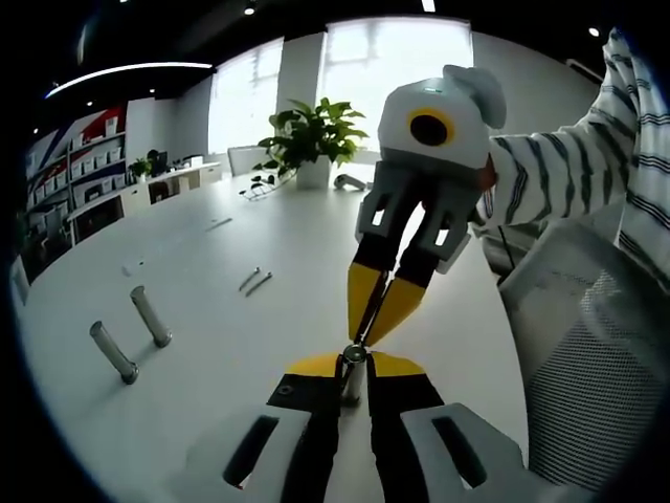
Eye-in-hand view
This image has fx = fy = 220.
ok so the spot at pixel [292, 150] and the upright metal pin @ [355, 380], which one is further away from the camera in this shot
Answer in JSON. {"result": "spot at pixel [292, 150]"}
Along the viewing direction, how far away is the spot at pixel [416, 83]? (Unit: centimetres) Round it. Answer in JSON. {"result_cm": 10}
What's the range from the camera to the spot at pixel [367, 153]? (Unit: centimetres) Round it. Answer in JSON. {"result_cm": 230}
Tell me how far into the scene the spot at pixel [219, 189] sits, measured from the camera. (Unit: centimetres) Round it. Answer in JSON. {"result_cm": 79}
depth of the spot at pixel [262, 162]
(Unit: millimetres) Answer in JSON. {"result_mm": 1549}
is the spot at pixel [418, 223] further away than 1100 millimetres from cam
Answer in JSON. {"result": false}
